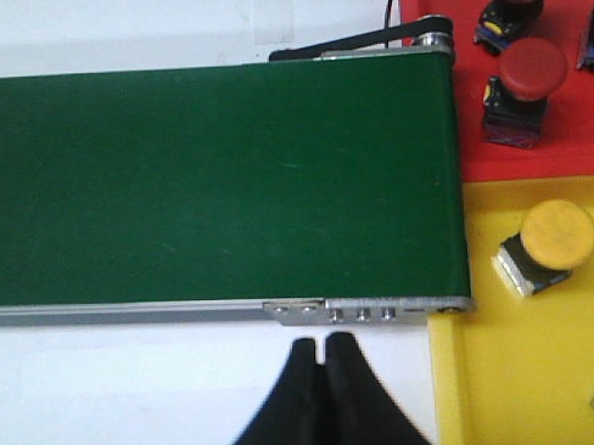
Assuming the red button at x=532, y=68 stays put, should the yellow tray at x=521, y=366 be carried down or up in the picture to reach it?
Up
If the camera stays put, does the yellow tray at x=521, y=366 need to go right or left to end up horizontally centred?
Left
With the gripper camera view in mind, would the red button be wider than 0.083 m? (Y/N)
N
